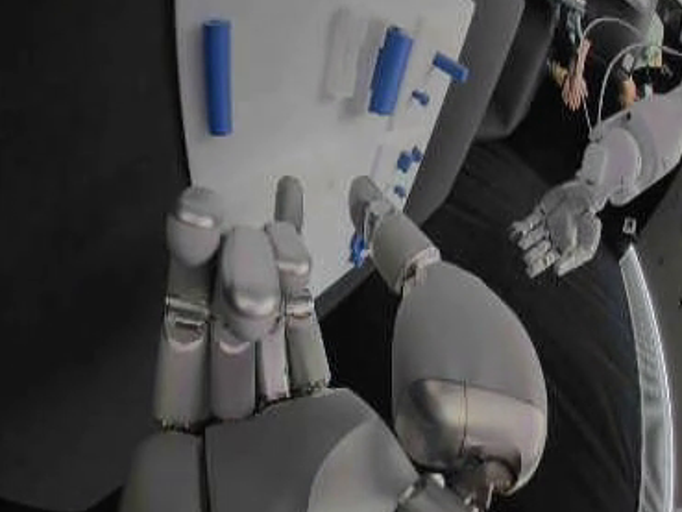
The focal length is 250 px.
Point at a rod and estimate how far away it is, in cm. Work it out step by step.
Location: (219, 74)
Endpoints: (215, 21), (219, 135)
Span in pixels = sqrt((219 - 215)**2 + (135 - 21)**2) = 114 px
Real span ~ 4.9 cm
Distance = focal length * real span / span in pixels = 250 * 4.9 / 114 = 10.7 cm
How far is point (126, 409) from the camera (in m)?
0.199
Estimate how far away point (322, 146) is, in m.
0.219
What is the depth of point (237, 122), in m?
0.148
